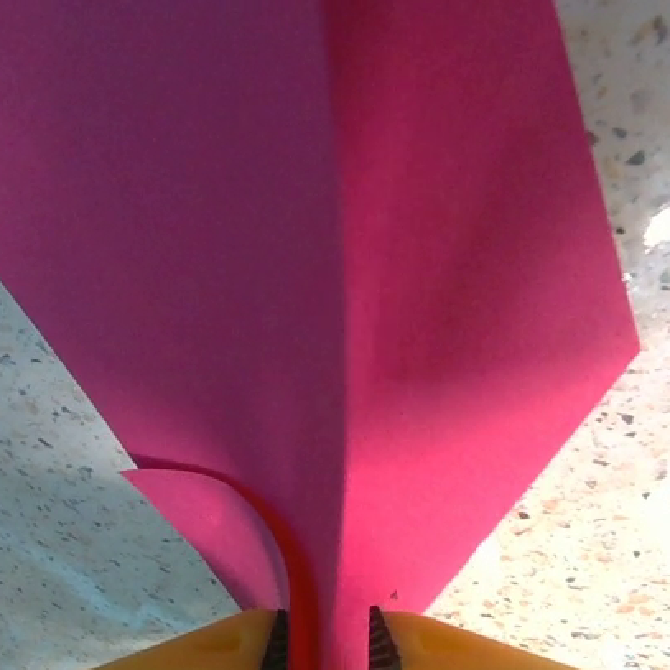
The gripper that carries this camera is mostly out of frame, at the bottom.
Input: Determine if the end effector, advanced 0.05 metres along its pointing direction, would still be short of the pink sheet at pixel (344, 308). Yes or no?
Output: No.
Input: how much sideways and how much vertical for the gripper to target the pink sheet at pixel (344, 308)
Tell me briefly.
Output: Shift 0.002 metres right and 0.042 metres up.
